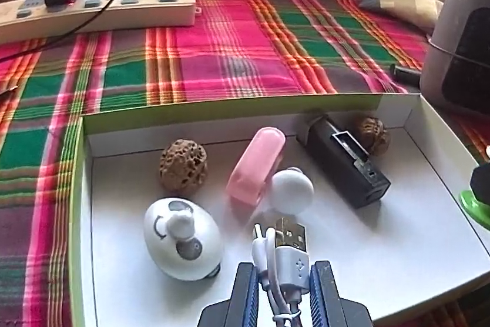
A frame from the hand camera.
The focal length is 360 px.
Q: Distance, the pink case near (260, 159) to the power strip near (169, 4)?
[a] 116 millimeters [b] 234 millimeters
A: b
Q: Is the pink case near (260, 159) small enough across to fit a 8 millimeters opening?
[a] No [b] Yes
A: a
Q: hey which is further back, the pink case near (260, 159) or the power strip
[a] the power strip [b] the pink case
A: a
